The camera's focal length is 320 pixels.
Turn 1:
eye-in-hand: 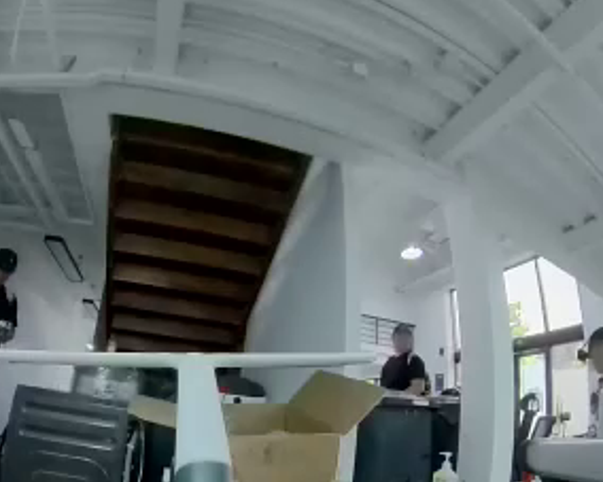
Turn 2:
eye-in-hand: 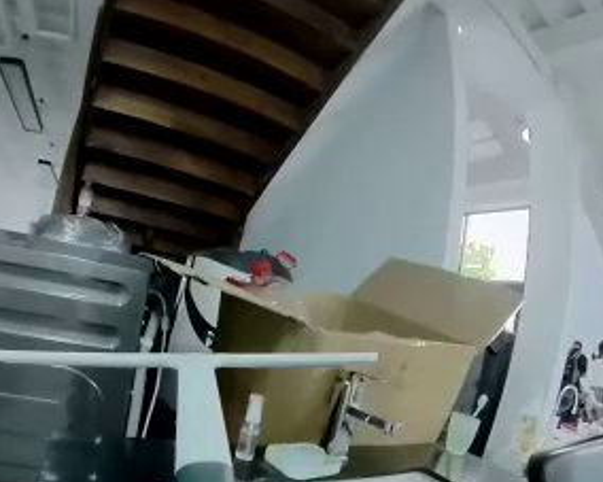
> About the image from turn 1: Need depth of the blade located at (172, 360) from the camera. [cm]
About 14 cm
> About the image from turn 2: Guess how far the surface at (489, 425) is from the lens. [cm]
About 153 cm
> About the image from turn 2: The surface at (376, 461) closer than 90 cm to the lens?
Yep
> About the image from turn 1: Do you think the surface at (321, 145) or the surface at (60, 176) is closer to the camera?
The surface at (321, 145)
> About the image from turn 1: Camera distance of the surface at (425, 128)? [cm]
About 228 cm
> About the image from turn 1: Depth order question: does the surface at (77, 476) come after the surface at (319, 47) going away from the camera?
Nope
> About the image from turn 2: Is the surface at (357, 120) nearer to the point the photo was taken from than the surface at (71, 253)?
Nope
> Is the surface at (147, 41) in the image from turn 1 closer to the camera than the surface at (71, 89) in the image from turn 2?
Yep
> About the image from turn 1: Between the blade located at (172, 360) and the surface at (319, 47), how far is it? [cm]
About 193 cm
